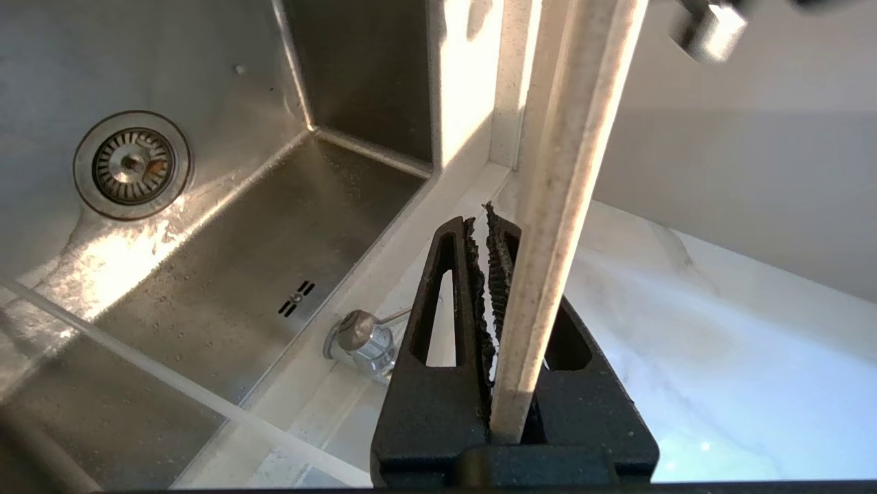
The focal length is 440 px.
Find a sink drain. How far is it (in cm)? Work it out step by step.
Location: (132, 153)
Edges: (131, 111), (131, 219)
Size in pixels = 219 - 111 = 108 px
Real size ≈ 11.3 cm
Distance = focal length · real size / size in pixels = 440 · 11.3 / 108 = 46.0 cm
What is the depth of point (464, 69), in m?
0.54
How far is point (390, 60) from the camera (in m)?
0.51
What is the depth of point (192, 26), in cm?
44.4
